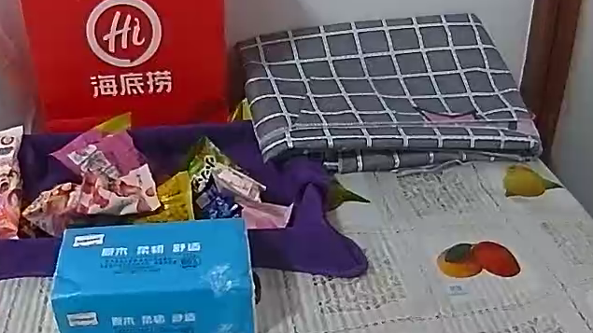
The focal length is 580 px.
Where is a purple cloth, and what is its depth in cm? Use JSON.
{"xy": [306, 246], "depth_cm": 50.3}
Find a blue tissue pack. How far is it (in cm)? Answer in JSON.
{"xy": [140, 284], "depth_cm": 41.3}
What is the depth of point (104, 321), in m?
0.418
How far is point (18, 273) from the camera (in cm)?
49.6
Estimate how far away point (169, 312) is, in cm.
42.1
